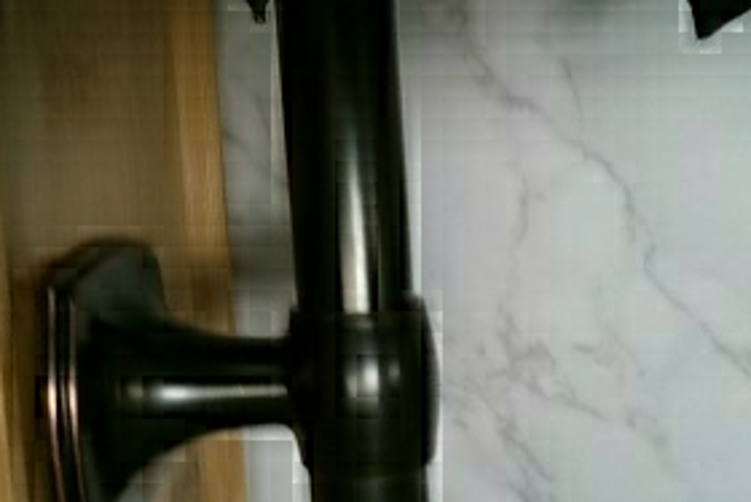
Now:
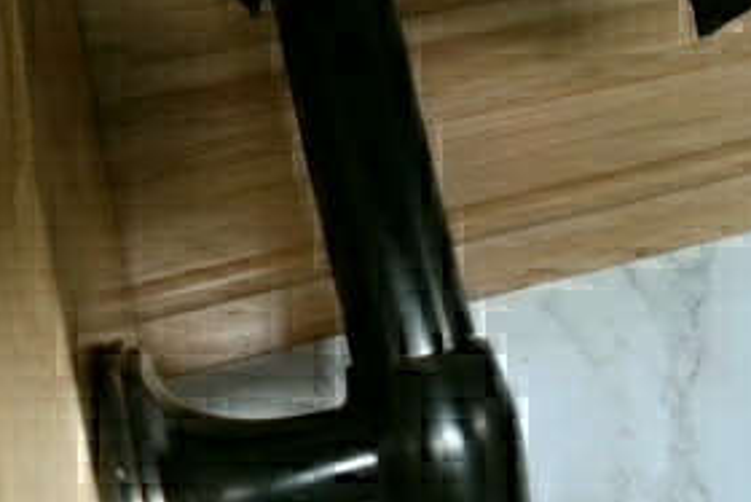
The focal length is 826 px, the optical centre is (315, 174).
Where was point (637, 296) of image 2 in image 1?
out of view
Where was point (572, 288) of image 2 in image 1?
out of view
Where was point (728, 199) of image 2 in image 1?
out of view
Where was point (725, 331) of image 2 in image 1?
out of view
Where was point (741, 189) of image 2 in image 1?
out of view
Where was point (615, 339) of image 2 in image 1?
out of view
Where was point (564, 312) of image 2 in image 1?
out of view
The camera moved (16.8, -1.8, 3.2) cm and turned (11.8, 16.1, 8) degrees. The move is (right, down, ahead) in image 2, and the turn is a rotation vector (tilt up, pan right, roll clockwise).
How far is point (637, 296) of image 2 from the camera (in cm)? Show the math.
In image 1: out of view, so can't triangulate
Estimated depth ~ 23.4 cm
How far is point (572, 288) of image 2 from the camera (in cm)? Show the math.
In image 1: out of view, so can't triangulate
Estimated depth ~ 23.2 cm
